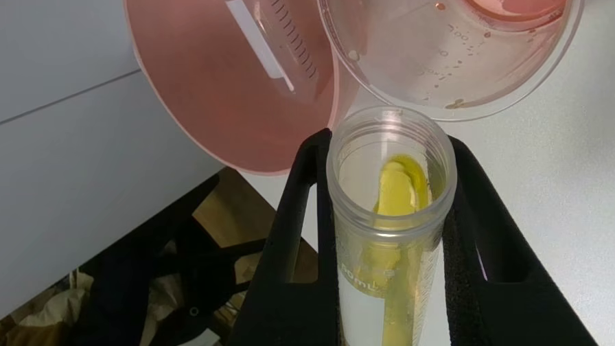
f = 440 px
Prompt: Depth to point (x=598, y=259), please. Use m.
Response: 0.243 m.

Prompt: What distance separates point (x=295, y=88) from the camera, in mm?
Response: 271 mm.

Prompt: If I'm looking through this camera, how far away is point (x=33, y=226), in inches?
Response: 20.2 in.

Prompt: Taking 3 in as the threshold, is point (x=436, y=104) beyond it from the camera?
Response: Yes.

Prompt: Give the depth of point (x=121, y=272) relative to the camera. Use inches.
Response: 39.8 in.

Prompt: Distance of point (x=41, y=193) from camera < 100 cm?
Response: Yes.

